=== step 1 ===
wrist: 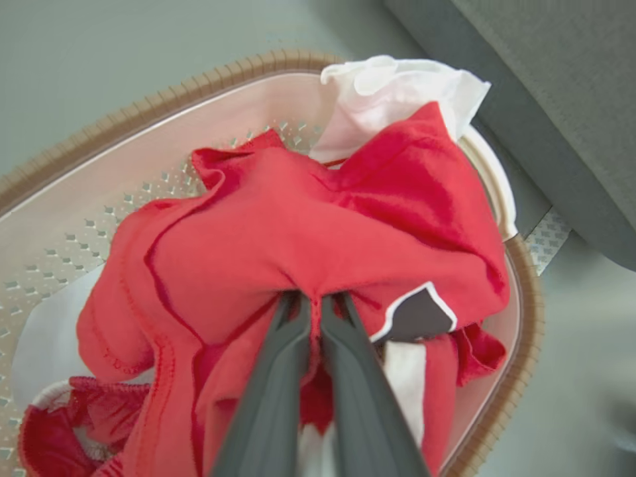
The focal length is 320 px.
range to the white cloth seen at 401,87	16.2 cm
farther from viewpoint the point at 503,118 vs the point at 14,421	the point at 503,118
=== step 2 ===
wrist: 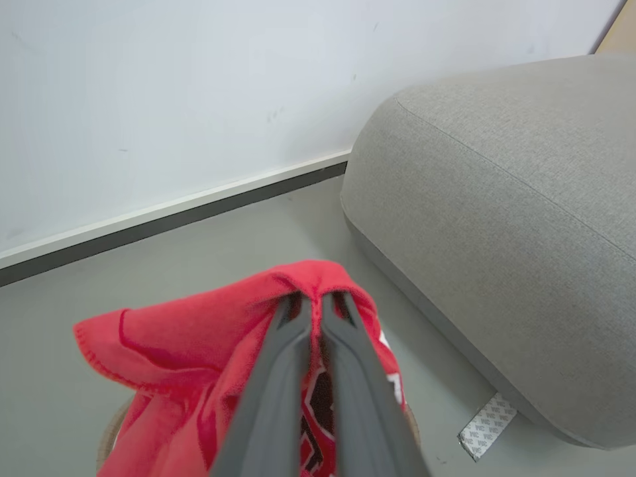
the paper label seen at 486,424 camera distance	49.4 cm
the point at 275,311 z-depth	9.3 cm
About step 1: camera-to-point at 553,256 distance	40.3 cm
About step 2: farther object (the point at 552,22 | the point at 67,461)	the point at 552,22
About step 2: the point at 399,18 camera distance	68.0 cm
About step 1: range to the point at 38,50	30.9 cm
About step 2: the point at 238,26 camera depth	51.1 cm
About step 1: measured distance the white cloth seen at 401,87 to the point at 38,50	37.3 cm
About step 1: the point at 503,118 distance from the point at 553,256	19.2 cm
